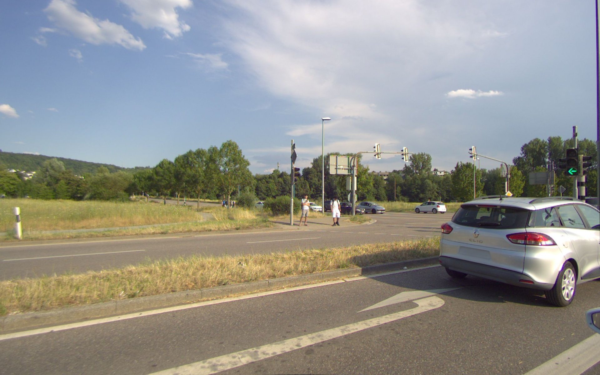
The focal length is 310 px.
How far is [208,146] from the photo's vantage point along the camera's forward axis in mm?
38111

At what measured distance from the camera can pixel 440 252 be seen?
172 inches

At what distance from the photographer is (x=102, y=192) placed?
7273 centimetres

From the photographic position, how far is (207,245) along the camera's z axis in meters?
9.20

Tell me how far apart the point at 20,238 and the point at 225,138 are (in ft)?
96.0

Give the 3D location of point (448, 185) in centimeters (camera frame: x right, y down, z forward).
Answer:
(2869, -78, 6017)

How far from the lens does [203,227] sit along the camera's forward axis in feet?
43.5

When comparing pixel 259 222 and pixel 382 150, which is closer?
pixel 259 222

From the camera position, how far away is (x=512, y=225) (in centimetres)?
405

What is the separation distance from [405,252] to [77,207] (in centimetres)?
2090

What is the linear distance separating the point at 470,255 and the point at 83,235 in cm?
1214

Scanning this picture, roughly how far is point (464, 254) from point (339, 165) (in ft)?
72.5

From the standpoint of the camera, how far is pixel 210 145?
37817 millimetres

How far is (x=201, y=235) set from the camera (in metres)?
12.1

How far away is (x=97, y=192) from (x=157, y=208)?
201 ft

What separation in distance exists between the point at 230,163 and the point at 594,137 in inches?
1241

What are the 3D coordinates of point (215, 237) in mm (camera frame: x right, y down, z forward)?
(-3173, 1666, 11278)

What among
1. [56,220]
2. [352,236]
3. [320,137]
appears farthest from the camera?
[320,137]

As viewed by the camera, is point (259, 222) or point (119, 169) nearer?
point (259, 222)

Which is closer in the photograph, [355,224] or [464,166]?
[355,224]

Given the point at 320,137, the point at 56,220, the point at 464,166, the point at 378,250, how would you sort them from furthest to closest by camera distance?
1. the point at 464,166
2. the point at 320,137
3. the point at 56,220
4. the point at 378,250

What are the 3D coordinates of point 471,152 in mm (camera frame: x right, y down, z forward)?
(17338, -3708, 31537)

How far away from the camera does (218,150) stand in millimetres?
36704
